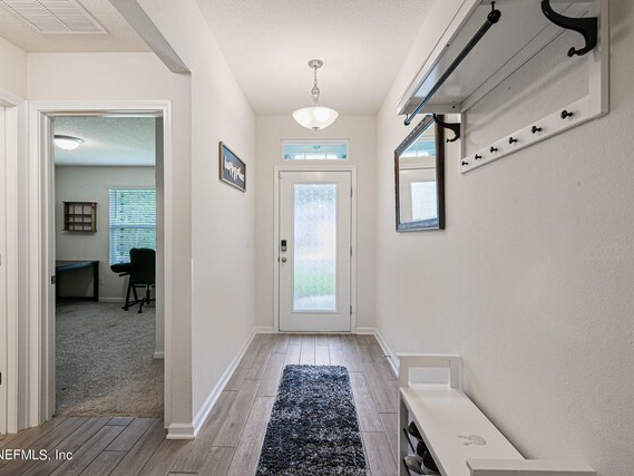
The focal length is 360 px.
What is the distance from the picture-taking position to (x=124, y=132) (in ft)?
14.5

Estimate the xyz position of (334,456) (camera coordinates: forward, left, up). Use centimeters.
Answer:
(185, -9, -114)

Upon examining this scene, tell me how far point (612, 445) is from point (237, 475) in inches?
60.8

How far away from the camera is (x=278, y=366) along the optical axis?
3.14 metres

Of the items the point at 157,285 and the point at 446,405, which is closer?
the point at 446,405

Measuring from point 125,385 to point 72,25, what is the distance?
8.23 feet

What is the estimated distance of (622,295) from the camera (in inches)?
30.3

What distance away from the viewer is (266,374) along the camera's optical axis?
9.73ft

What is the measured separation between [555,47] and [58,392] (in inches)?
138

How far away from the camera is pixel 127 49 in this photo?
2220 mm

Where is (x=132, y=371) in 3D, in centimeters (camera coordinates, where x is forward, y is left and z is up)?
(305, 162, -117)

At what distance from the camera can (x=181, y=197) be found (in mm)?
2032

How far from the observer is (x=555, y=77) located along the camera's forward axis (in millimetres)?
996

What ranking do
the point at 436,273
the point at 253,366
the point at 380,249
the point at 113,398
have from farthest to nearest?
the point at 380,249
the point at 253,366
the point at 113,398
the point at 436,273

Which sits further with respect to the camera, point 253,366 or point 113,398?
point 253,366

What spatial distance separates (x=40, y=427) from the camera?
7.03 ft

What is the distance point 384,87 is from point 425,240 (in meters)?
1.75

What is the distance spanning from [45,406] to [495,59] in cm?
303

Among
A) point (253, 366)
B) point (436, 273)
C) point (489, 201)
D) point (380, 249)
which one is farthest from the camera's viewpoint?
point (380, 249)

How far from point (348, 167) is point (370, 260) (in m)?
1.10

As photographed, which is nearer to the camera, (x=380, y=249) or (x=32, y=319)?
(x=32, y=319)

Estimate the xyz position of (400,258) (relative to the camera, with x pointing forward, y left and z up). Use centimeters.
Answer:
(291, -68, -16)

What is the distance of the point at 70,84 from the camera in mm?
2211
